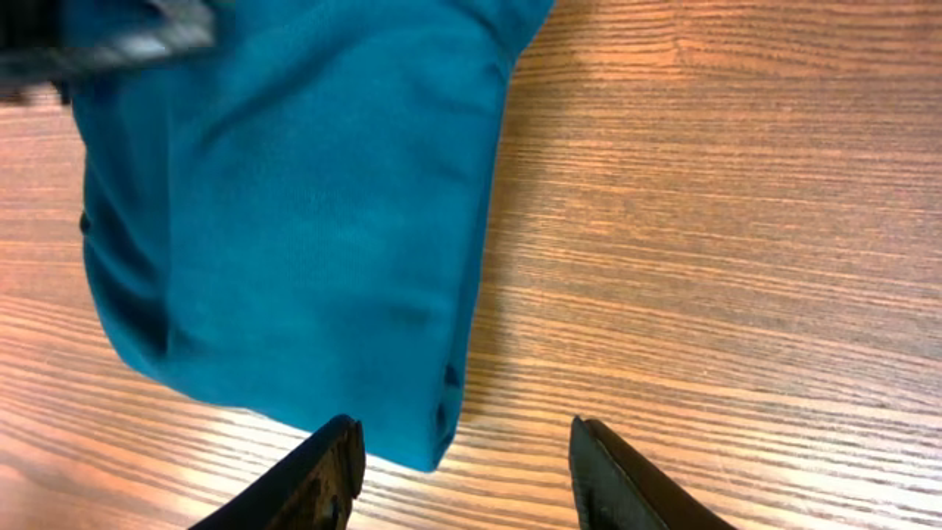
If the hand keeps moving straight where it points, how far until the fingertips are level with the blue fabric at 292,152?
14.8 cm.

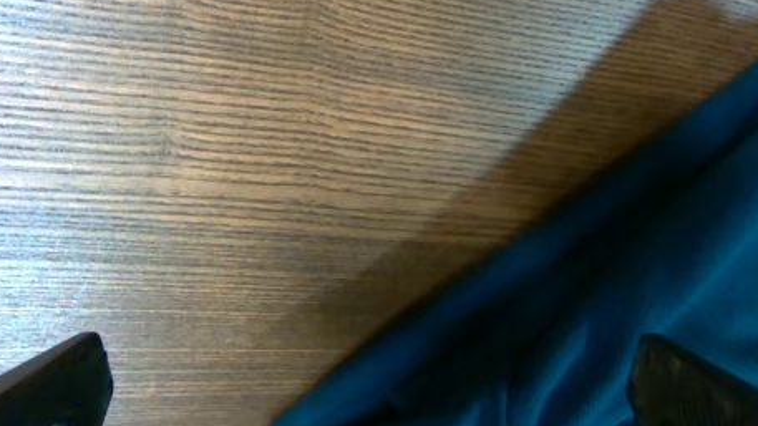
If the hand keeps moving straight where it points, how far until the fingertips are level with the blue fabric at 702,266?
7.3 cm.

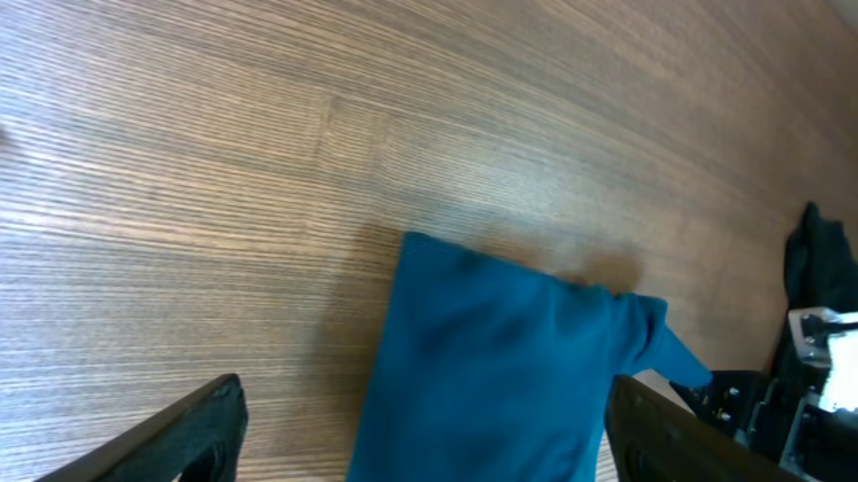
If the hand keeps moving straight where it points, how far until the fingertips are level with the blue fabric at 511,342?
16.9 cm.

